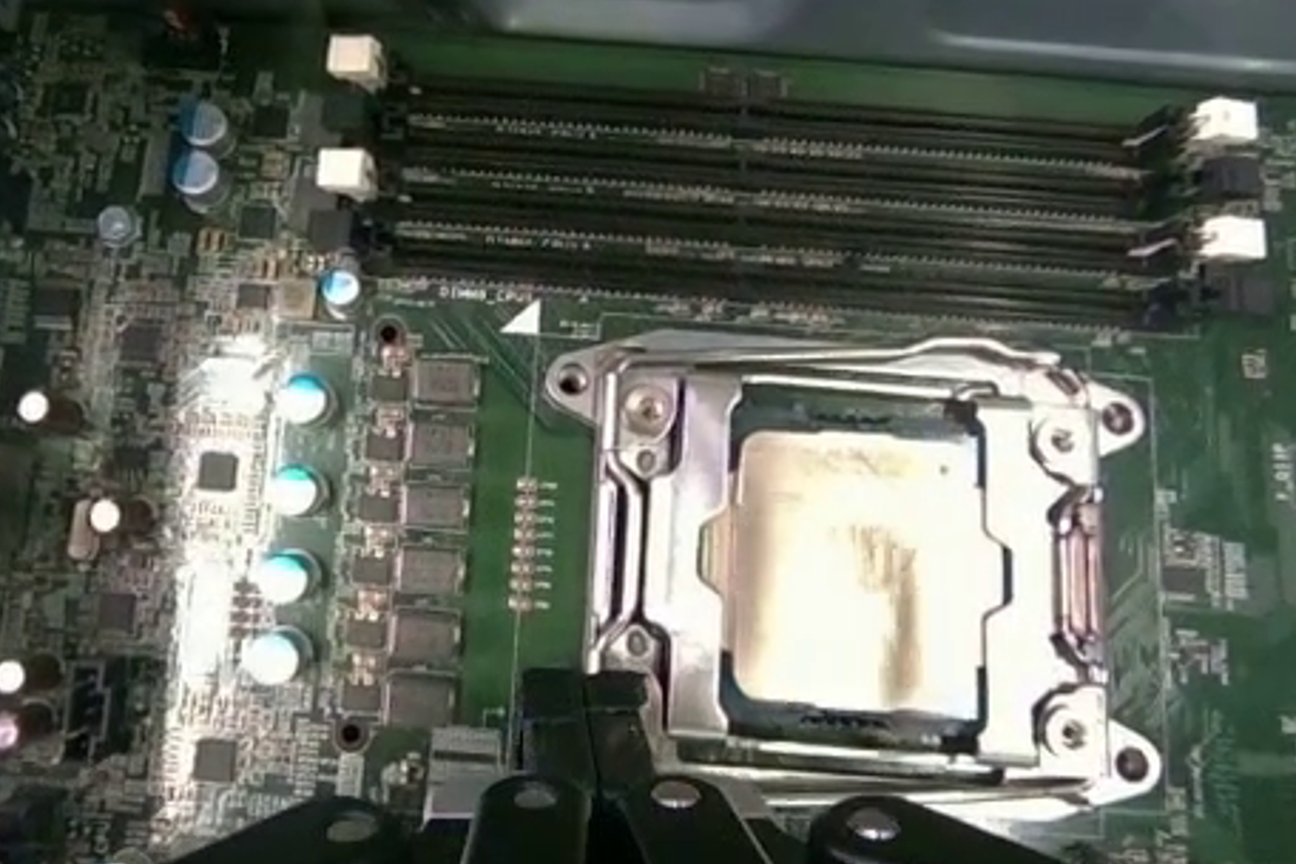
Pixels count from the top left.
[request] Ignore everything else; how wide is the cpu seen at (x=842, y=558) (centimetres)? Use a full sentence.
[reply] A gripper closing on the cpu seen at (x=842, y=558) needs an opening of about 4.7 centimetres.
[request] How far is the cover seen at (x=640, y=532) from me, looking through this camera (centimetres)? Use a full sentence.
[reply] Looking through the camera, the cover seen at (x=640, y=532) is about 18.5 centimetres away.
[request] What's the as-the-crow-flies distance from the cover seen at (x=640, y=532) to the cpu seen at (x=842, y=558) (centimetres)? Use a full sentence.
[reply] The direct distance between the cover seen at (x=640, y=532) and the cpu seen at (x=842, y=558) works out to 3.2 centimetres.
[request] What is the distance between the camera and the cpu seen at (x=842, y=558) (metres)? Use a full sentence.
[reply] Measured from the camera, the cpu seen at (x=842, y=558) is 0.181 metres away.
